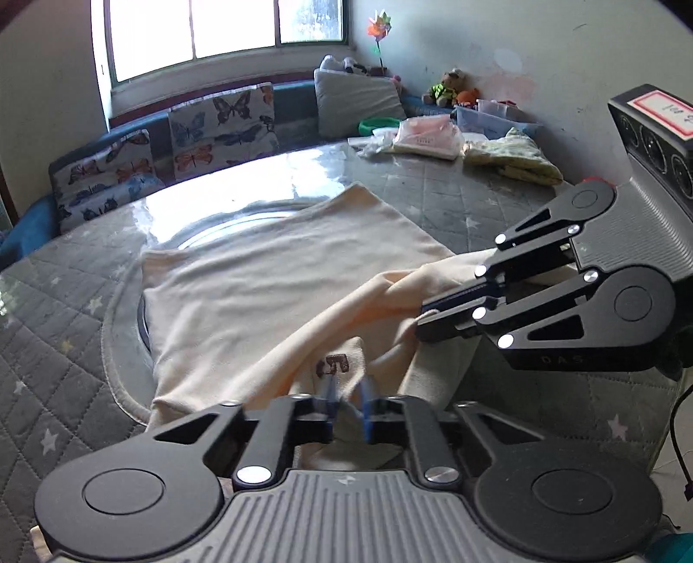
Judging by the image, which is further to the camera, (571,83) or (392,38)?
(392,38)

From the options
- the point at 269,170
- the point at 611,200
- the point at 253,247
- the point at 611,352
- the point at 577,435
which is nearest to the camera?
the point at 611,352

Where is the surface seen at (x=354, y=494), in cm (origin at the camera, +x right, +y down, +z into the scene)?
(0.1, 3.7, 5.5)

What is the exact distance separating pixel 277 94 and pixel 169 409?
1953mm

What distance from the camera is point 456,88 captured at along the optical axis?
1.639 m

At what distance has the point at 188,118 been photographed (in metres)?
1.365

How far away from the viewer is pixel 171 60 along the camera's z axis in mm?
1673

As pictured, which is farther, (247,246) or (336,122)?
(336,122)

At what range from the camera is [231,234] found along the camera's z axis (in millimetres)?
349

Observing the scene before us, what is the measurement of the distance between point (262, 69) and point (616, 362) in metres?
2.738

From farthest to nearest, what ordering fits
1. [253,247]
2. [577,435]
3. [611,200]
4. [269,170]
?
[269,170] → [253,247] → [577,435] → [611,200]

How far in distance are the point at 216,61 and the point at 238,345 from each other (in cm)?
256.4

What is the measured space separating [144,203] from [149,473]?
55.1cm

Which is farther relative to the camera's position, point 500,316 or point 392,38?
point 392,38

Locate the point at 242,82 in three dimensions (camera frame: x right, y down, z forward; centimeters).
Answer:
(-73.2, -152.1, 172.9)

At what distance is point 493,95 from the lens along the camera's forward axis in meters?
1.469

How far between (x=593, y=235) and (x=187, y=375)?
0.269 meters

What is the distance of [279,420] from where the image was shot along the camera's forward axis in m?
0.085

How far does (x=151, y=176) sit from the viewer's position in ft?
4.472

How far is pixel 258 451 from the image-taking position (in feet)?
0.224

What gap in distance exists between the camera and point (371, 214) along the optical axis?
364 millimetres

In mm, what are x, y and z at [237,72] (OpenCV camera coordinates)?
(-851, -1764, 1872)

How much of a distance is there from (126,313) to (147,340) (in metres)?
0.053
